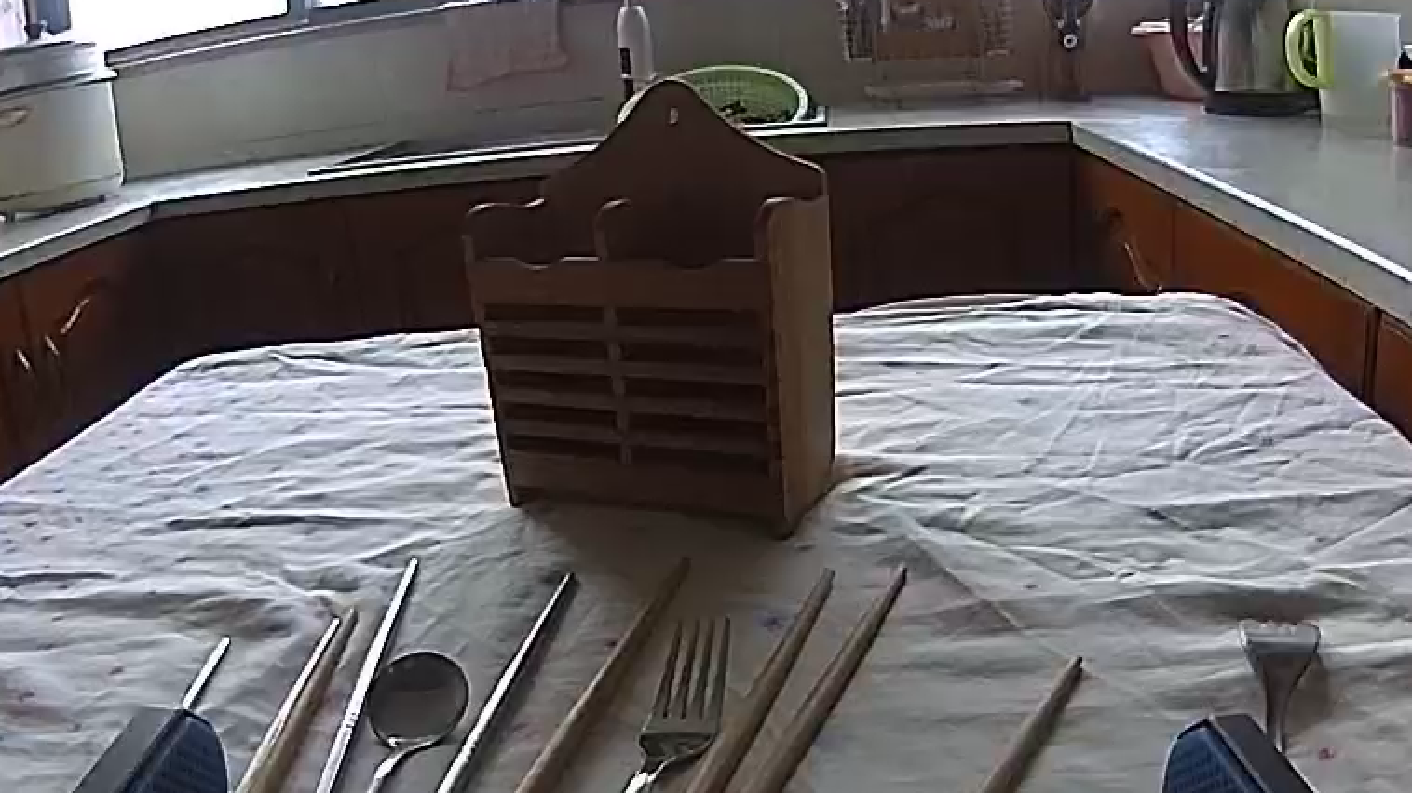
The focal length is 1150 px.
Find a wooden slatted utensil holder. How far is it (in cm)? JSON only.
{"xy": [656, 347], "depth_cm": 48.2}
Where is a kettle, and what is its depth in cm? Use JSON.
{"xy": [1235, 28], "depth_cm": 149.9}
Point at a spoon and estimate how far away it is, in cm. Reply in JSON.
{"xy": [416, 693], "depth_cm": 35.4}
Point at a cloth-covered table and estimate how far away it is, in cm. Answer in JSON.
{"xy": [1129, 524], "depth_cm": 44.9}
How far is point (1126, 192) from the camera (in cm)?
127.6
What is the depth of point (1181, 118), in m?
1.484
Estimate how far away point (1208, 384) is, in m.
0.596
